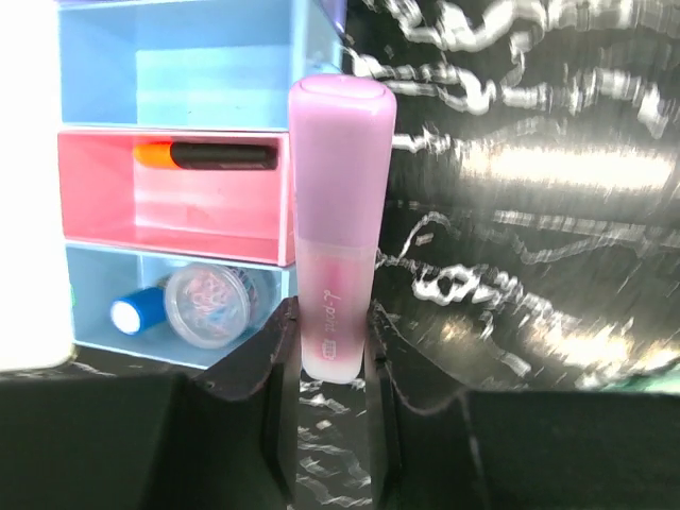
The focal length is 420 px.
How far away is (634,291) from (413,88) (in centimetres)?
19.3

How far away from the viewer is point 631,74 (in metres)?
0.244

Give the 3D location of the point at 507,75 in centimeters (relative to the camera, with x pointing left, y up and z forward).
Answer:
(-10.5, 11.6, 26.1)

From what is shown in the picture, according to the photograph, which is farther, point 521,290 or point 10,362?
point 10,362

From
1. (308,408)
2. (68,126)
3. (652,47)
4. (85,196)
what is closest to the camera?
(652,47)

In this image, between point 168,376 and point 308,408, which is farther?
point 308,408

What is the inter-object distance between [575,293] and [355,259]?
21.8cm

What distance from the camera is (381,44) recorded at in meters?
0.277

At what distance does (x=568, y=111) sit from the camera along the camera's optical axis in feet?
0.836

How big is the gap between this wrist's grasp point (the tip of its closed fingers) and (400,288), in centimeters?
15.5

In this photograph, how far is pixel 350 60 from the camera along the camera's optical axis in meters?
0.284

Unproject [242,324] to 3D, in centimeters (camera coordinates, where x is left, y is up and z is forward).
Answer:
(6.6, -4.4, 27.6)

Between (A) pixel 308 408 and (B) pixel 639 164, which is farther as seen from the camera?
(A) pixel 308 408

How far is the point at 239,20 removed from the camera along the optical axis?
25.6 cm

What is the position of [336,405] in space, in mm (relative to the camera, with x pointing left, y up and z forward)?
(4, -115, 325)

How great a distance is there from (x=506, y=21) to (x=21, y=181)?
1.197ft

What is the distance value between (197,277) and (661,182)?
30.2 cm

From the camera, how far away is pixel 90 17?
26.3 cm

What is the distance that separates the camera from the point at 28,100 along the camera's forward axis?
12.10 inches

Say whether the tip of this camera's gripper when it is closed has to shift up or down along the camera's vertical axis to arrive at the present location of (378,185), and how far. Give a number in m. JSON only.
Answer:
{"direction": "up", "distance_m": 0.036}

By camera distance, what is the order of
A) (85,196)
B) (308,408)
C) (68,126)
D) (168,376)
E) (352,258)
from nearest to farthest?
(168,376) < (352,258) < (68,126) < (85,196) < (308,408)

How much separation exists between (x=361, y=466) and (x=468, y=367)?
0.120 meters

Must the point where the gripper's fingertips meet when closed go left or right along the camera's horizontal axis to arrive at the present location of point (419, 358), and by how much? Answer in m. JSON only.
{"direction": "right", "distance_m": 0.020}

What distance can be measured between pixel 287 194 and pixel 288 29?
12.0 centimetres

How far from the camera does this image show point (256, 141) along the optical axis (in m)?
0.257

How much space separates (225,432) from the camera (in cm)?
4.7

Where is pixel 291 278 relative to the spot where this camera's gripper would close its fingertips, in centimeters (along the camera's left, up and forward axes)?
(2.6, 0.8, 8.7)
